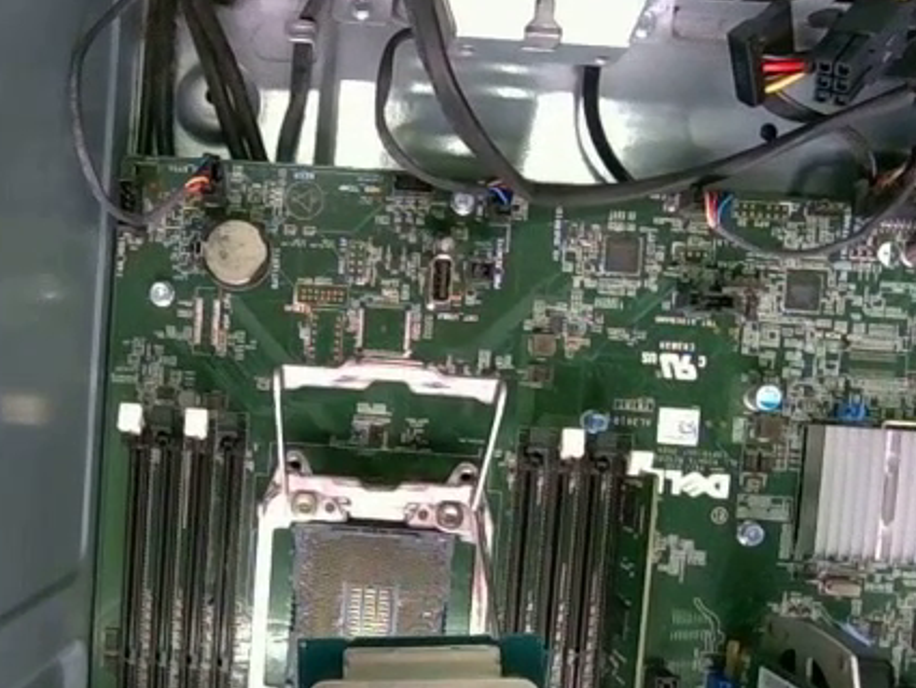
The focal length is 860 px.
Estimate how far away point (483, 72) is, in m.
0.282
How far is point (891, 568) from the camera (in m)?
0.272
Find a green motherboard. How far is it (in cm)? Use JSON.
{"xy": [675, 376], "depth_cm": 27.2}
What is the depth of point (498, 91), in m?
0.282
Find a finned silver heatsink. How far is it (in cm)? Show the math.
Pixel: (880, 488)
Edges: (878, 561), (886, 427)
Apparent size = sqrt((886 - 878)**2 + (561 - 427)**2) = 134 px
True size ~ 4.1 cm
Distance = focal length * true size / apparent size = 860 * 4.1 / 134 = 26.3 cm
